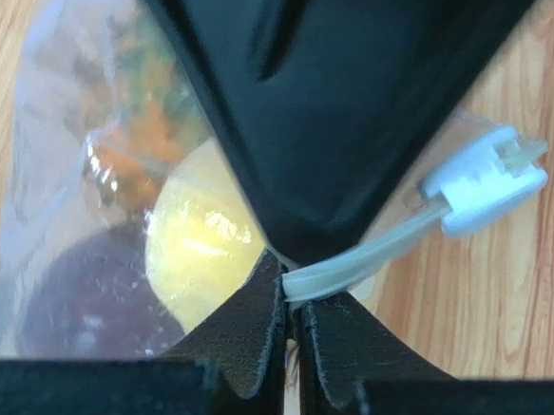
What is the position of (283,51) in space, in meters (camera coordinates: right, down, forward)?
(0.001, -0.019, 0.075)

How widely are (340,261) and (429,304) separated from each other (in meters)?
0.193

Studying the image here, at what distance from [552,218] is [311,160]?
218 mm

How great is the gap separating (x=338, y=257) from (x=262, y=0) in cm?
4.3

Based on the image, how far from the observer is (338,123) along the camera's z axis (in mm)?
78

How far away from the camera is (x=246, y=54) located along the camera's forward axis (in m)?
0.077

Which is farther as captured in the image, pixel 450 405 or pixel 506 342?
pixel 506 342

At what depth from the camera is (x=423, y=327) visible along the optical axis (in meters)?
0.277

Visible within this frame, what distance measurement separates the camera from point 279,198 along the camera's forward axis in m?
0.089

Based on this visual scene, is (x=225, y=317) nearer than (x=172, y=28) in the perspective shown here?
No

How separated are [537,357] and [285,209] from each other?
208 millimetres

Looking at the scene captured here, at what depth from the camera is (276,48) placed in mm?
74

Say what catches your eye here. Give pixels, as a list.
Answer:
- white zip strip (367,253)

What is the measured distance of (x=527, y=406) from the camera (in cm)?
3.3

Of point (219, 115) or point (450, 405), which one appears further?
point (219, 115)

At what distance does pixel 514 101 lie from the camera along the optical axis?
11.27 inches

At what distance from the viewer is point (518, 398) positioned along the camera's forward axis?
0.108 feet

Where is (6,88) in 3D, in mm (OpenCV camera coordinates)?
(-183, -81, 418)
